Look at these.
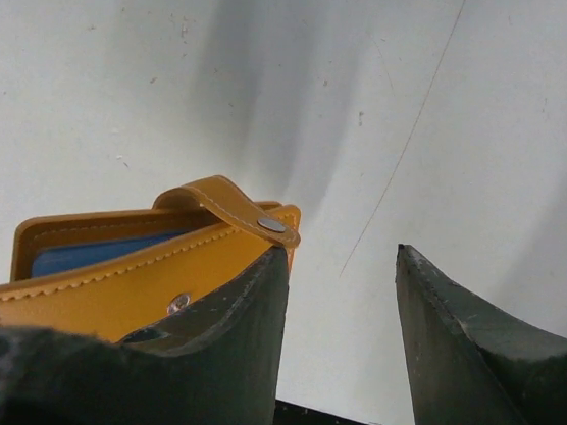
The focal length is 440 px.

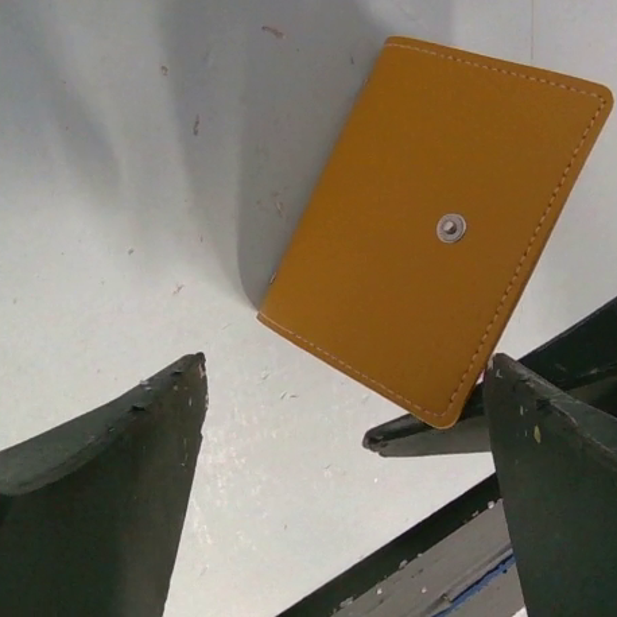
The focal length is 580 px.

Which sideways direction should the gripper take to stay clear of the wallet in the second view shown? left
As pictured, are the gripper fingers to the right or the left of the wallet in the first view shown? right
